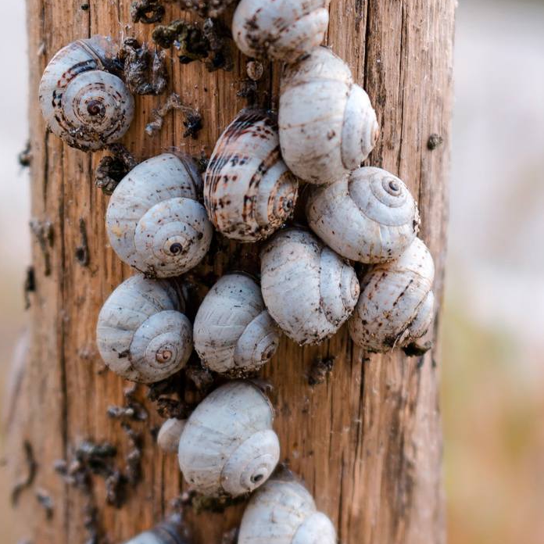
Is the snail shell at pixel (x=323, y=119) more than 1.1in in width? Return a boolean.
False
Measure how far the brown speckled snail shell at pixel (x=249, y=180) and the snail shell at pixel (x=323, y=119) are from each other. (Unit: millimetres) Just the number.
12
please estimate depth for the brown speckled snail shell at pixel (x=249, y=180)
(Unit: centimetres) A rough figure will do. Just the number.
15
